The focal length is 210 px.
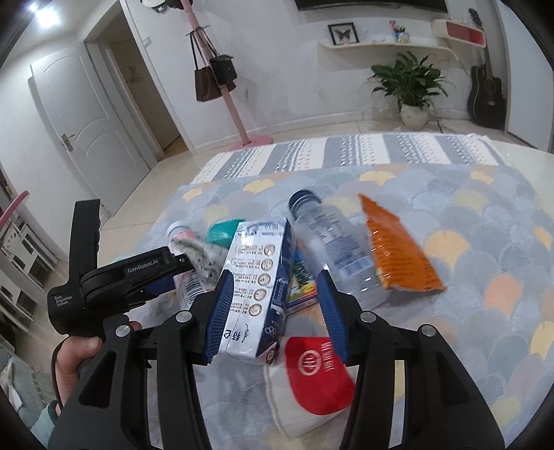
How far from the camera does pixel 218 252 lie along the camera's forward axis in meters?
0.196

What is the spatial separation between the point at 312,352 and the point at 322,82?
62.58 inches

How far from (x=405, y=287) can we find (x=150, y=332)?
166 mm

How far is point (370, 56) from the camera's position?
3.272ft

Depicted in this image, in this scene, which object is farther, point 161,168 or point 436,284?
point 161,168

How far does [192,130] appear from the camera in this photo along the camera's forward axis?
171.7 cm

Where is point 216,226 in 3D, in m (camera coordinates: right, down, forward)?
(-0.082, 0.002, 0.284)

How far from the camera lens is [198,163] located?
1687mm

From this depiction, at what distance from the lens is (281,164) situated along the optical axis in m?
0.404

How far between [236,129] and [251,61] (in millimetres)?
613

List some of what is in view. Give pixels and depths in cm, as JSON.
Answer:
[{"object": "orange snack bag", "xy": [398, 256], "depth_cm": 15.5}, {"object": "dark blue cap", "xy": [304, 200], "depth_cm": 24.8}]

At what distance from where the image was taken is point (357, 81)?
3.825ft

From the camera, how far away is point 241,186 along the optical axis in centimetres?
38.1

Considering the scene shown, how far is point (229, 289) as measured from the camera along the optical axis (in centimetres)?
10.8

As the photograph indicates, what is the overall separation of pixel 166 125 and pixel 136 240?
2301mm

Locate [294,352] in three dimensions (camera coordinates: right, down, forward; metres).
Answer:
(0.014, 0.099, 0.144)

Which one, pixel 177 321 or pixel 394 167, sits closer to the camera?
pixel 177 321

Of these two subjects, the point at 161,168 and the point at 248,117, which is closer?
the point at 248,117
